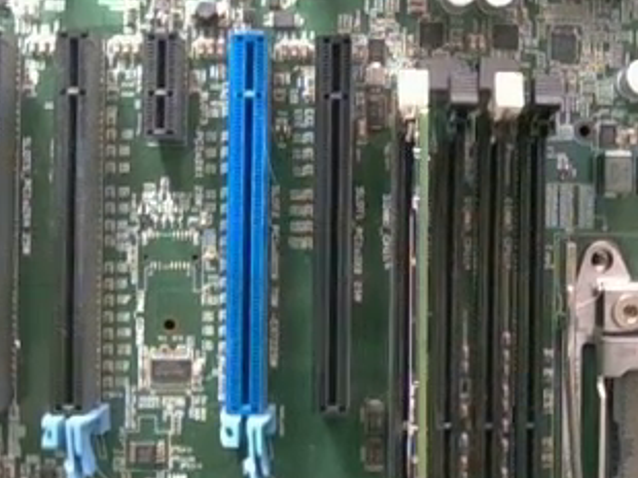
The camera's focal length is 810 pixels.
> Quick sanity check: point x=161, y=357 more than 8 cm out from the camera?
yep
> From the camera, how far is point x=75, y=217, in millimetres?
I'd estimate 199 mm.
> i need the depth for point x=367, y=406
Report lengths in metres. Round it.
Roughly 0.20 m from the viewpoint.
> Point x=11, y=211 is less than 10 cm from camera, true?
nope
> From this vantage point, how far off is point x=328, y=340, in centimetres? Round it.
About 20 cm.
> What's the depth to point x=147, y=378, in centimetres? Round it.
The depth is 20 cm.
